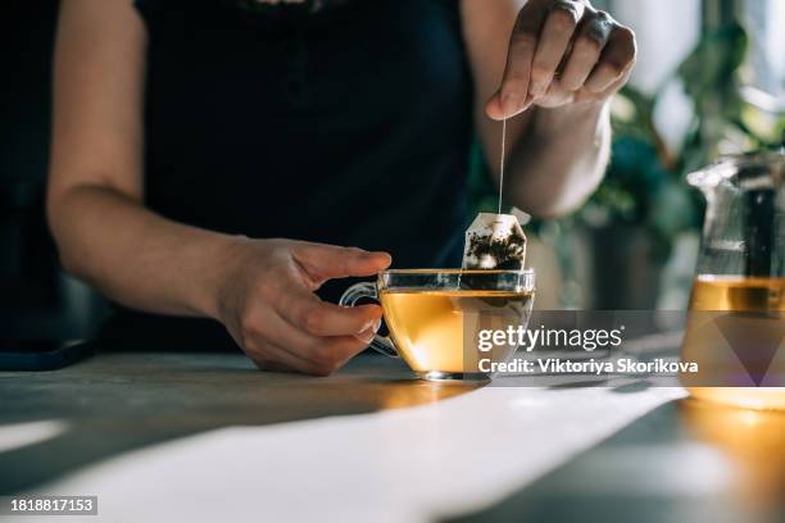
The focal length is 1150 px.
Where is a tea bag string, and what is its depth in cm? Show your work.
Location: (502, 164)
Edge pixels: (499, 213), (504, 118)
Size in pixels = sqrt((504 - 499)^2 + (213 - 118)^2) = 95 px
Actual size: about 5.8 cm
Distance = focal length * actual size / size in pixels = 1150 * 5.8 / 95 = 70.2 cm
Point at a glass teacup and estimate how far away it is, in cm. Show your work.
Location: (448, 318)
Edge pixels: (340, 303), (527, 321)
Size in pixels = sqrt((527 - 340)^2 + (321 - 303)^2) = 188 px
Actual size: about 11.6 cm
Distance = focal length * actual size / size in pixels = 1150 * 11.6 / 188 = 71.0 cm
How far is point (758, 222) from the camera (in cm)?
65.3
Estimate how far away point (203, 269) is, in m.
0.866
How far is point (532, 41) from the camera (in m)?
0.735
